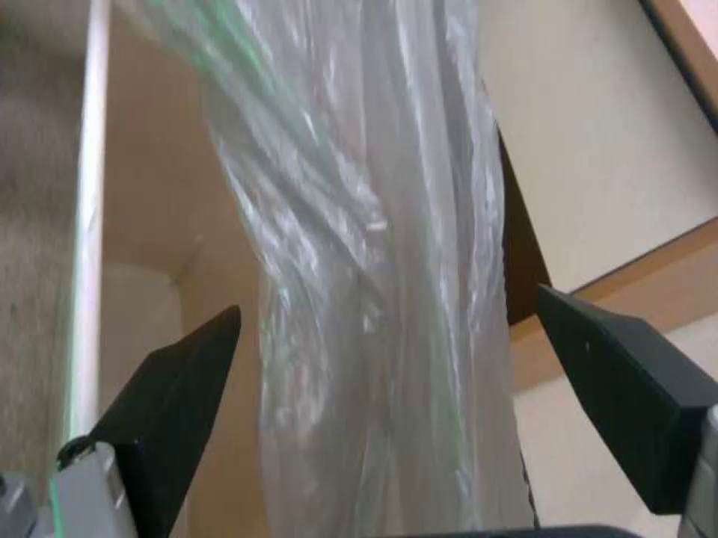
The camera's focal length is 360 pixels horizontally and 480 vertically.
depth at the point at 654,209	30.6 centimeters.
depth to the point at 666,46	30.8 centimeters.
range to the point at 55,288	36.3 centimeters.
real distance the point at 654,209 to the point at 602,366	29.3 centimeters.
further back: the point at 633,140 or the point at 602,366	The point at 633,140.
